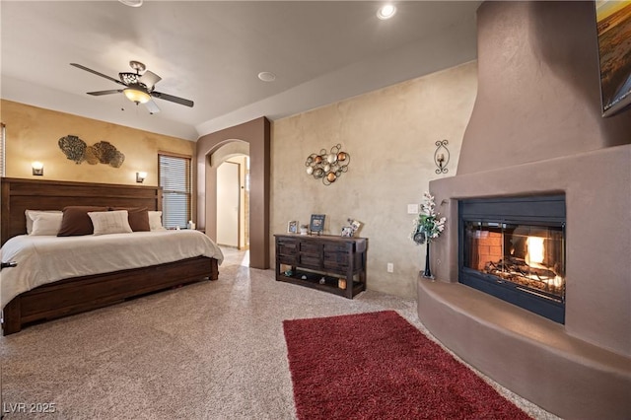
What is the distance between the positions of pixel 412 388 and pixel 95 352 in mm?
2487

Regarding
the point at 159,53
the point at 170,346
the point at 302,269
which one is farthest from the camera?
the point at 302,269

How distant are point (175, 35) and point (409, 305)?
4.13 metres

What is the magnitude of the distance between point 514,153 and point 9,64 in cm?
595

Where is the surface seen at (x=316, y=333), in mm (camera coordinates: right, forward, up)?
(14, 2254, -1162)

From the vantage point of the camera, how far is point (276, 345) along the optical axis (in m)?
2.06

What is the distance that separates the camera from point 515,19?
77.3 inches

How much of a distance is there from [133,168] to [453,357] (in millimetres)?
6113

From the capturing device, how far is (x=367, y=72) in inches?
127

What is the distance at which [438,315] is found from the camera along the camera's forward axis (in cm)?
212

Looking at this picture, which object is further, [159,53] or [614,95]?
[159,53]

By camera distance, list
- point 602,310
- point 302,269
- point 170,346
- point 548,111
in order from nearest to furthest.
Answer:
point 602,310 < point 548,111 < point 170,346 < point 302,269

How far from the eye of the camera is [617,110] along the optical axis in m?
1.33

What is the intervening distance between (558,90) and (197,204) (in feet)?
21.0

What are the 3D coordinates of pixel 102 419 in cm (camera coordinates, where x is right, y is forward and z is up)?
(-119, 134, -117)

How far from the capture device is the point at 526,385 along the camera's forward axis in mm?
1453

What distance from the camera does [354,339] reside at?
2.15m

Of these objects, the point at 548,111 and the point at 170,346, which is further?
the point at 170,346

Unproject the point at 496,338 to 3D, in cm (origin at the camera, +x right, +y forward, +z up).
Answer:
(121, 160, -86)

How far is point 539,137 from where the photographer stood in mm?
1695

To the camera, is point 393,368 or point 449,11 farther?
point 449,11

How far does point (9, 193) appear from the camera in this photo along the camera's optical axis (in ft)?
12.0

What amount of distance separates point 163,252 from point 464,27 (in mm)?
4532
